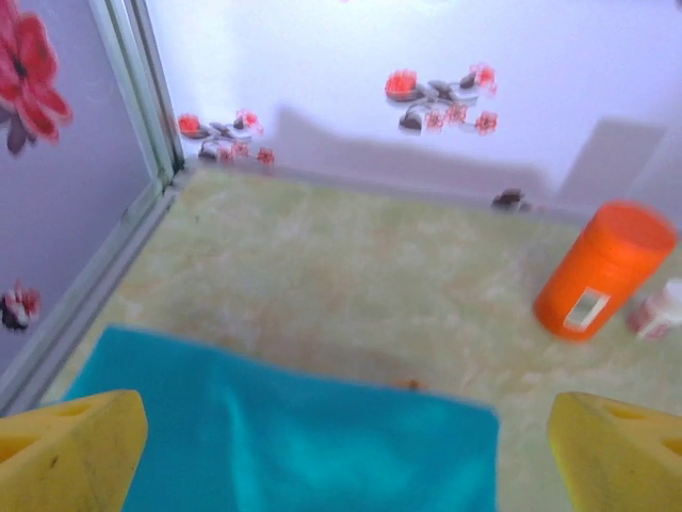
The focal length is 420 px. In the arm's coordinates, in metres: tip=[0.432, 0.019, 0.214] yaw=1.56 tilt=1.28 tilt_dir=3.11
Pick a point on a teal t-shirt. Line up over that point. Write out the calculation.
Teal t-shirt: at (289, 437)
Where the gripper would land: below the picture
Gap right in the picture ≈ -0.019 m
Gap up in the picture ≈ 0.035 m
Picture right, in the arm's axes = (cos(yaw), sin(yaw)) = (cos(1.56), sin(1.56)) = (0.011, 1.000)
Picture up, in the arm's axes = (-sin(yaw), cos(yaw)) = (-1.000, 0.011)
Move = gap right × picture right + gap up × picture up = -0.019 × (0.011, 1.000) + 0.035 × (-1.000, 0.011) = (-0.035, -0.019) m
New position = tip + move = (0.432, 0.019) + (-0.035, -0.019) = (0.397, 0.000) m
Distance to move = √((-0.035)² + (-0.019)²) = 0.040 m
Lined up before the move (within 0.02 m)? 0.040 ≥ 0.02, so no
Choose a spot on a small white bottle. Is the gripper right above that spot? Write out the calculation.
Small white bottle: at (661, 309)
Where the gripper would land: below the picture
Gap right in the picture ≈ 0.255 m
Gap up in the picture ≈ 0.153 m
Picture right, in the arm's axes = (cos(yaw), sin(yaw)) = (cos(1.56), sin(1.56)) = (0.011, 1.000)
Picture up, in the arm's axes = (-sin(yaw), cos(yaw)) = (-1.000, 0.011)
Move = gap right × picture right + gap up × picture up = 0.255 × (0.011, 1.000) + 0.153 × (-1.000, 0.011) = (-0.150, 0.257) m
New position = tip + move = (0.432, 0.019) + (-0.150, 0.257) = (0.282, 0.276) m
Distance to move = √((-0.150)² + 0.257²) = 0.298 m
Lined up (within 0.02 m)? 0.298 ≥ 0.02, so no
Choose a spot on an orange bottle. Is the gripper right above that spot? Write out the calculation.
Orange bottle: at (602, 272)
Where the gripper would land: below the picture
Gap right in the picture ≈ 0.183 m
Gap up in the picture ≈ 0.148 m
Picture right, in the arm's axes = (cos(yaw), sin(yaw)) = (cos(1.56), sin(1.56)) = (0.011, 1.000)
Picture up, in the arm's axes = (-sin(yaw), cos(yaw)) = (-1.000, 0.011)
Move = gap right × picture right + gap up × picture up = 0.183 × (0.011, 1.000) + 0.148 × (-1.000, 0.011) = (-0.146, 0.185) m
New position = tip + move = (0.432, 0.019) + (-0.146, 0.185) = (0.286, 0.204) m
Distance to move = √((-0.146)² + 0.185²) = 0.236 m
Lined up (within 0.02 m)? 0.236 ≥ 0.02, so no
